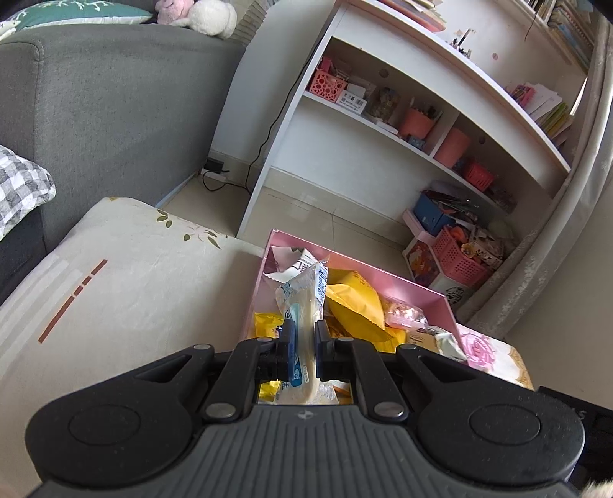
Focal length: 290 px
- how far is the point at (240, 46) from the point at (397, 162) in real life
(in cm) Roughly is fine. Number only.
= 76
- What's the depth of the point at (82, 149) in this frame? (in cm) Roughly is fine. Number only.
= 30
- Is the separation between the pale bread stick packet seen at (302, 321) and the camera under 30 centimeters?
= Yes
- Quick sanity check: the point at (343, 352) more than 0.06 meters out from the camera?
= Yes
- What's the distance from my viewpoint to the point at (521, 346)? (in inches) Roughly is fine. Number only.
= 32
